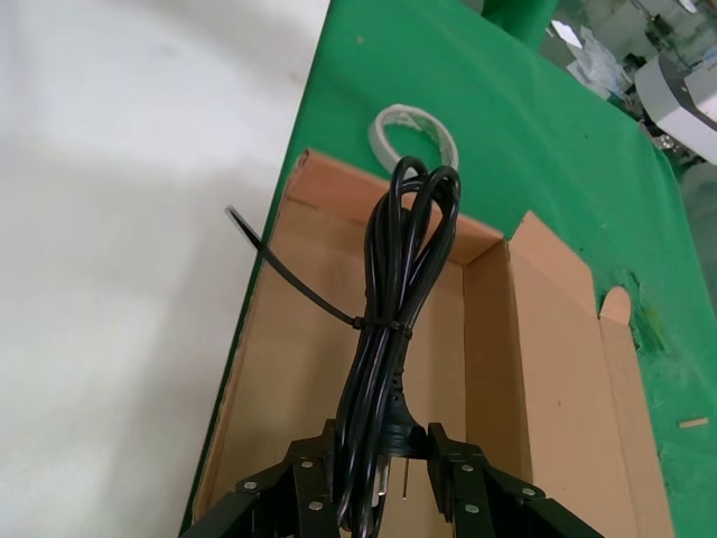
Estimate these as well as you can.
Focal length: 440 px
depth from camera for the spot at 361,63
I need it in m.
Answer: 0.450
Which lies at a shorter distance from the camera: the spot at 357,133 or the spot at 120,411?
Answer: spot at 120,411
Estimate the real-world distance between the spot at 350,241 and the spot at 272,220. I need it in m.
Answer: 0.063
camera to the spot at 27,95 distance pls
I need it in m.
Answer: 0.273
The spot at 456,129 vs the spot at 272,220, which is nearer the lens?
Answer: spot at 272,220
What distance is there between the spot at 120,411 and the spot at 456,129? I need it in m.
Answer: 0.410
